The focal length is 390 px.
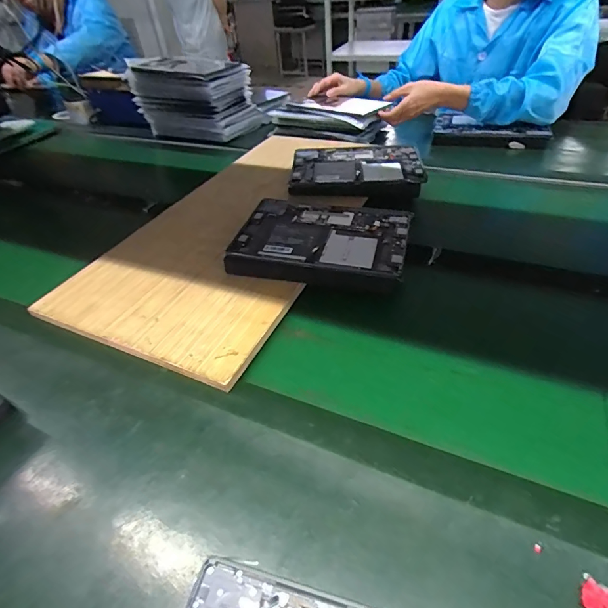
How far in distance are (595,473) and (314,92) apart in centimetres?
103.6

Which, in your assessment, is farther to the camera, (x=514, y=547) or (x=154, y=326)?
(x=154, y=326)

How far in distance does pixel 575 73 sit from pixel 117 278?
102.6 cm

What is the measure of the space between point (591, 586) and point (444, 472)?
122 millimetres

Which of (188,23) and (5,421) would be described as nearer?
(5,421)

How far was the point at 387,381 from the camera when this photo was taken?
0.436m

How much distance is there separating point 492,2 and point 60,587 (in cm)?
134.6

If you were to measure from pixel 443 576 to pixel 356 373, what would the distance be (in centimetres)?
20.2

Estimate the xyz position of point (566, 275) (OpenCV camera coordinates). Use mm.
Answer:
(380, -41, 558)

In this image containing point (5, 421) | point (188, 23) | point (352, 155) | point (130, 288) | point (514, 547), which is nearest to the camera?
point (514, 547)

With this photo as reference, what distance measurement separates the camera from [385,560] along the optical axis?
1.032 feet

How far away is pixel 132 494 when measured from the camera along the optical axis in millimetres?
370

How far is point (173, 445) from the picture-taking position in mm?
398

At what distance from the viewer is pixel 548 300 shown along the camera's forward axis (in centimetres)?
57.2

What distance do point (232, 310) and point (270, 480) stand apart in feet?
0.738

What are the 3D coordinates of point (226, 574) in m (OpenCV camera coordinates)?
(-0.059, 0.205, 0.292)

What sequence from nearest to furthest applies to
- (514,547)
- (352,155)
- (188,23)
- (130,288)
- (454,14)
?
(514,547) < (130,288) < (352,155) < (454,14) < (188,23)

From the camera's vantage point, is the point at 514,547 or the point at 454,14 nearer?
the point at 514,547

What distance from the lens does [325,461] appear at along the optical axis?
1.214ft

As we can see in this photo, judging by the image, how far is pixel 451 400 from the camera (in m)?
0.415

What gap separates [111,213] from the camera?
1.059 metres

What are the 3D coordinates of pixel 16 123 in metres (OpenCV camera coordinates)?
(-0.875, -0.549, 1.172)

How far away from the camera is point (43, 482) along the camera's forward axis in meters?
0.390
